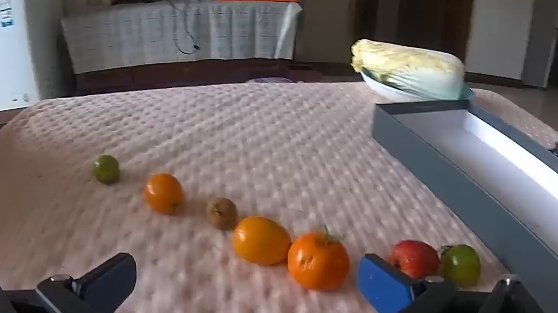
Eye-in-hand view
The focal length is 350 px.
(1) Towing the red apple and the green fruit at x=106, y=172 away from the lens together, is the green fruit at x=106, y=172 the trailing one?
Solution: no
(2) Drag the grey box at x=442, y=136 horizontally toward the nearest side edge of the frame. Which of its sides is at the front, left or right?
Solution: right
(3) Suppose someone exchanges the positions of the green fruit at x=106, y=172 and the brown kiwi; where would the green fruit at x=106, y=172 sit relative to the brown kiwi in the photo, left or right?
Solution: right
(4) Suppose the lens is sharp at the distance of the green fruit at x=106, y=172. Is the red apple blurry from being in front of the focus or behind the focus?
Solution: in front of the focus
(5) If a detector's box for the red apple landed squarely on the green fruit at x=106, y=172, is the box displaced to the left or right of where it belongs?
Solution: left
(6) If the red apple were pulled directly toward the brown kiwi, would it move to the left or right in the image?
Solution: left
